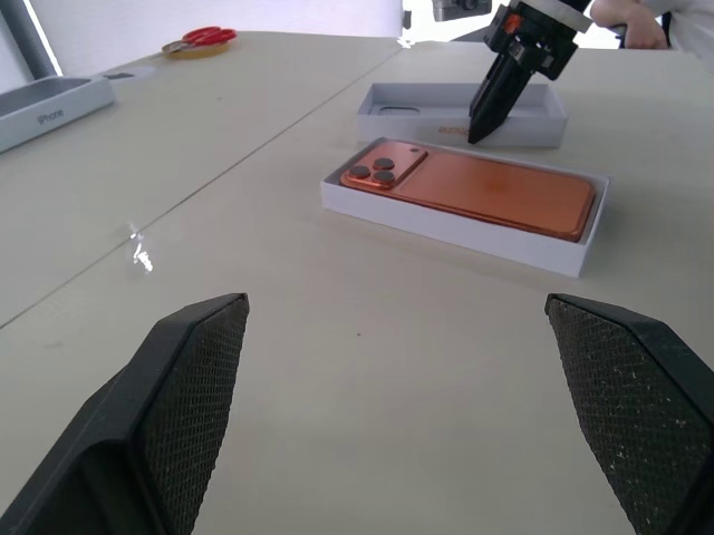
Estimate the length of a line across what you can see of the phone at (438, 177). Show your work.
Real size ~ 15.7 cm
Opposite edges: (359, 159), (587, 211)
Size in pixels = sqrt((587 - 359)**2 + (211 - 159)**2) = 234 px
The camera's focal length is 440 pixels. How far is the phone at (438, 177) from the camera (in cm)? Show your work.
Depth = focal length * real size / size in pixels = 440 * 15.7 / 234 = 29.5 cm
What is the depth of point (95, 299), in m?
0.254
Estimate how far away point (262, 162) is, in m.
0.379
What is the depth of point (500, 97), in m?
0.349
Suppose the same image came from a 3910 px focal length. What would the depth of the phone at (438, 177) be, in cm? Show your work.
Depth = focal length * real size / size in pixels = 3910 * 15.7 / 234 = 262.3 cm
